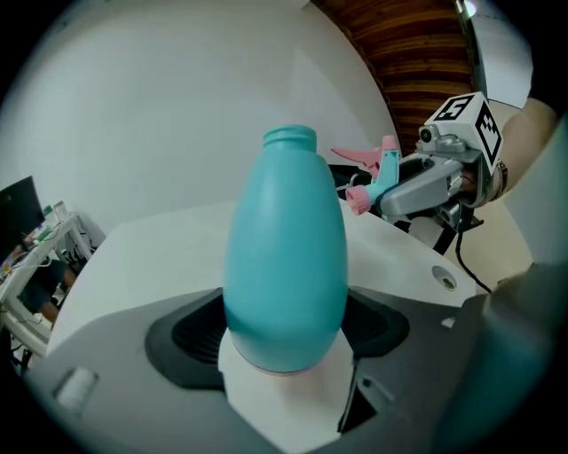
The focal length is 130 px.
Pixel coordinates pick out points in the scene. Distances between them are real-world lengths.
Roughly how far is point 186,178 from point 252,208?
110.8cm

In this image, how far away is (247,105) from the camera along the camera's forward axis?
0.774 metres

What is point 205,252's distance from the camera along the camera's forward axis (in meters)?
0.223

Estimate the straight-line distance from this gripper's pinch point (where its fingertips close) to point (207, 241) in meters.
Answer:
0.216

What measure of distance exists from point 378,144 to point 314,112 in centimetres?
126.1

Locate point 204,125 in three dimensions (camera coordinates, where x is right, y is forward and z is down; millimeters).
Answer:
(-553, 724, -689)

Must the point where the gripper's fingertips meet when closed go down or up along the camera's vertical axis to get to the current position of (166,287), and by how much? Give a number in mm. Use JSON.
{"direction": "down", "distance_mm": 41}

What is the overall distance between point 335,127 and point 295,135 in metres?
1.562

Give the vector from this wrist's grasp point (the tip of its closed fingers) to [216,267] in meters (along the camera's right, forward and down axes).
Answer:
(-0.116, 0.086, 0.016)

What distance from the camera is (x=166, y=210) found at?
867 millimetres

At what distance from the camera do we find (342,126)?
1.191 meters

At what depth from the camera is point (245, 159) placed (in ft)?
3.178

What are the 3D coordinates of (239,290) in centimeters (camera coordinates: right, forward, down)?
(-2.1, 5.8, 3.2)

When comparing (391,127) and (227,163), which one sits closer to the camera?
(227,163)

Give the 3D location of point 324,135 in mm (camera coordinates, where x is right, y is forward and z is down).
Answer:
(401, 1159, -889)

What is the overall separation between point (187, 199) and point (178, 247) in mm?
912

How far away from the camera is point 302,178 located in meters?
0.055

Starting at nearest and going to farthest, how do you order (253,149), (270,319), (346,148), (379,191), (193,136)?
(270,319), (379,191), (193,136), (253,149), (346,148)

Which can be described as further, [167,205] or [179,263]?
[167,205]

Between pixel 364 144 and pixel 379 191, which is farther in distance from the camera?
pixel 364 144

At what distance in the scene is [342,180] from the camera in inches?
37.22

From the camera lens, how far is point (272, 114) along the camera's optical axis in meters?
0.883

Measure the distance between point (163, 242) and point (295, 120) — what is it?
49.38 inches

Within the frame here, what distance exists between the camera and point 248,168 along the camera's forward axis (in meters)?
1.014

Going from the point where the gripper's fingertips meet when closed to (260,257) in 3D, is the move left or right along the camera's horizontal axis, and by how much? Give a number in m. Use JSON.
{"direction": "left", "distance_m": 0.018}

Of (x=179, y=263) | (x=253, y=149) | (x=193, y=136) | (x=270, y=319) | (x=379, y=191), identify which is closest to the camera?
(x=270, y=319)

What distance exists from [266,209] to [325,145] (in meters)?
1.473
